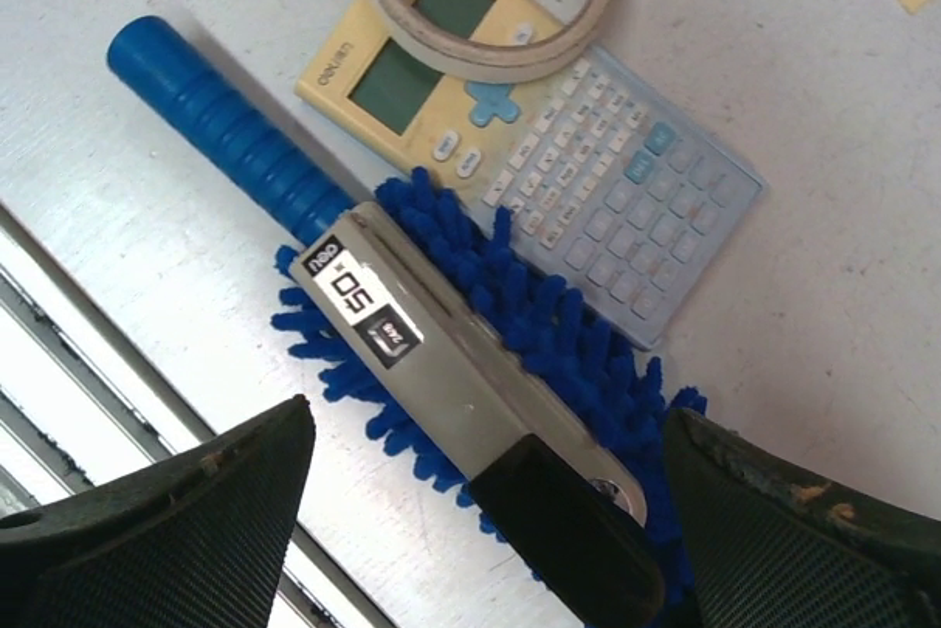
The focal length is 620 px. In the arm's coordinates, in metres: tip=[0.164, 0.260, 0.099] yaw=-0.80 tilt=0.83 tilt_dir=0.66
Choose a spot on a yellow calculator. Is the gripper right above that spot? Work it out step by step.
Yellow calculator: pixel (625, 197)
Spot straight below the gripper: (480, 403)
Gap right in the image: about 0.058 m
Gap up in the image: about 0.067 m
Image right, in the arm's axes = (cos(yaw), sin(yaw)) = (cos(-0.80), sin(-0.80)) = (0.697, -0.717)
Image up, in the arm's axes = (-sin(yaw), cos(yaw)) = (0.717, 0.697)
Move = gap right * image right + gap up * image up = 0.058 * (0.697, -0.717) + 0.067 * (0.717, 0.697) = (0.088, 0.005) m
New position = tip + move = (0.164, 0.260) + (0.088, 0.005) = (0.252, 0.265) m
Length of the move = sqrt(0.088^2 + 0.005^2) = 0.088 m
Lined up (within 0.02 m)? 0.088 >= 0.02, so no
